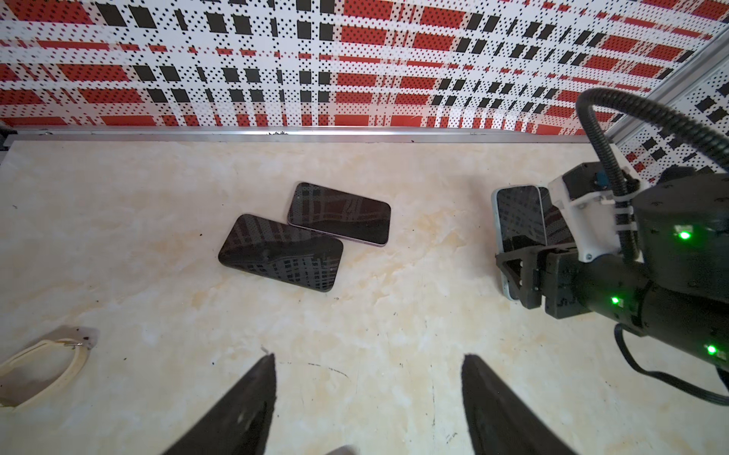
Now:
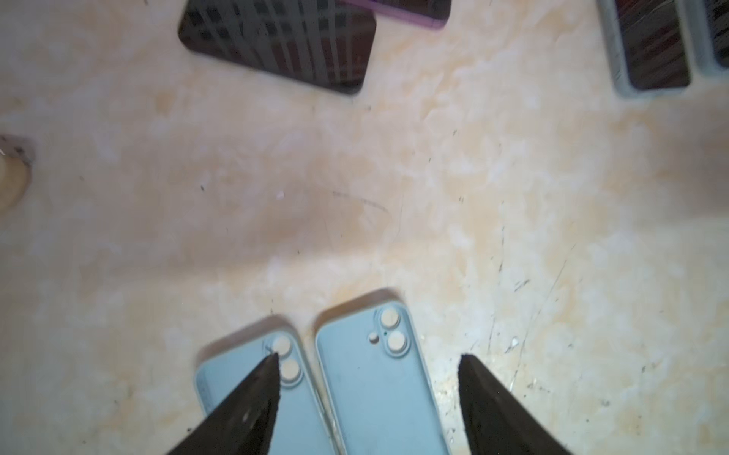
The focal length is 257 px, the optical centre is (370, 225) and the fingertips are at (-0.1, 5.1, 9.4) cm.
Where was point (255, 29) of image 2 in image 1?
[267, 250]
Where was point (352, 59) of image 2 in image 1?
[328, 267]
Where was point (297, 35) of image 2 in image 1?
[293, 253]
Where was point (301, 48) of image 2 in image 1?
[295, 262]
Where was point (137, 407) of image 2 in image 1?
out of view
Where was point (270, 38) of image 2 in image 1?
[276, 255]
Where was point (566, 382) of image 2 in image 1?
out of view
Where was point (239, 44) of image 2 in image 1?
[254, 260]
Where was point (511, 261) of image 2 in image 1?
[441, 416]
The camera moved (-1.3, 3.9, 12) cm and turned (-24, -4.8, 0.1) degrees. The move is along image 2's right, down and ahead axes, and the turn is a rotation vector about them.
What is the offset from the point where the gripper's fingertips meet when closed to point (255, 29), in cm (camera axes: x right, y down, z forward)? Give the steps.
Same point in image 1: (267, 250)
Lens distortion: small, but non-square pixels can throw off triangulation
Estimated depth ≈ 20.4 cm
Right of the camera ≈ -9.1 cm
Down from the camera ≈ -14.6 cm
From the fingertips = (right, down, depth) - fingertips = (-9.1, -14.6, 20.4) - (-0.1, 5.1, 9.4) = (-9.0, -19.7, 11.0) cm
Is that point where the fingertips would close? no
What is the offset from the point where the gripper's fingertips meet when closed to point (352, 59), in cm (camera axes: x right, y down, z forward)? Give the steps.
Same point in image 1: (328, 267)
Lens distortion: small, but non-square pixels can throw off triangulation
Estimated depth ≈ 21.1 cm
Right of the camera ≈ -1.4 cm
Down from the camera ≈ -12.8 cm
From the fingertips = (right, down, depth) - fingertips = (-1.4, -12.8, 21.1) - (-0.1, 5.1, 9.4) = (-1.3, -17.9, 11.7) cm
Is that point where the fingertips would close? no
